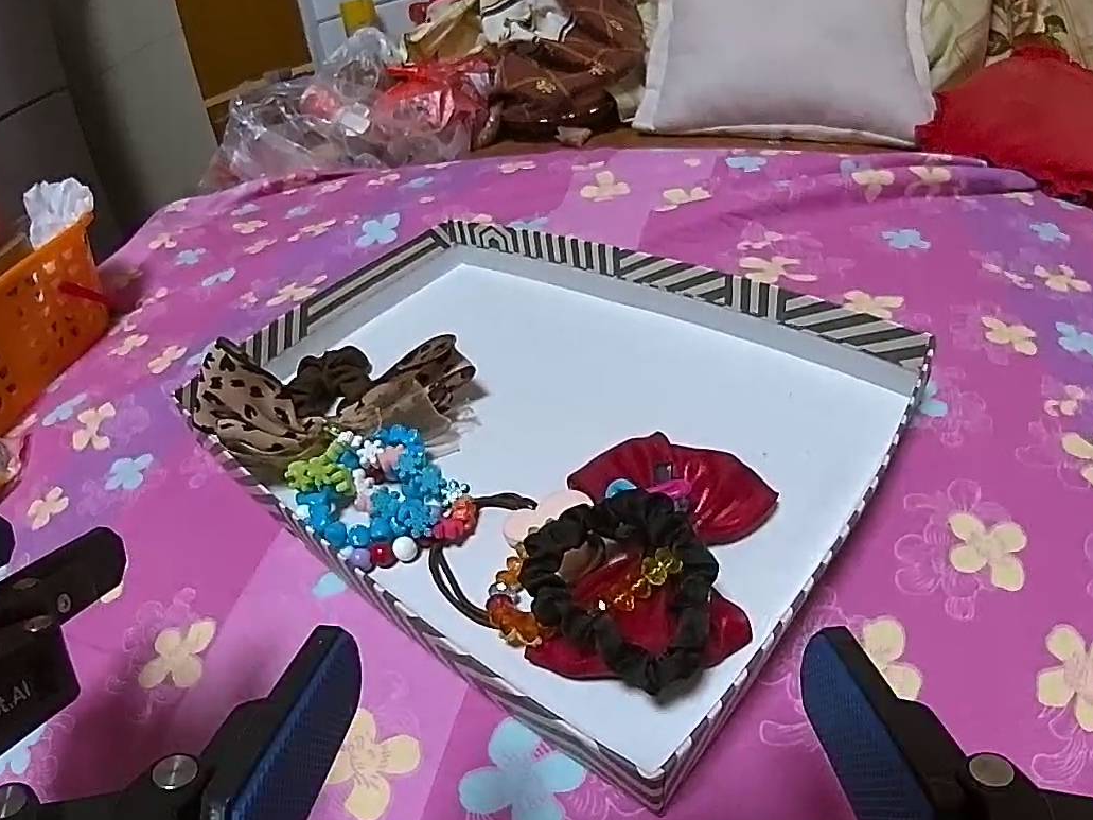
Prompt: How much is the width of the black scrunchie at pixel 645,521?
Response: 5.2cm

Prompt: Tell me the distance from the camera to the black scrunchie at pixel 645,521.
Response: 21.3cm

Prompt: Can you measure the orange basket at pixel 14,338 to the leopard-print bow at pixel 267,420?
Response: 39.8cm

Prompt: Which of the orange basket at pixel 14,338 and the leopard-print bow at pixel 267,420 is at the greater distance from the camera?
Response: the orange basket

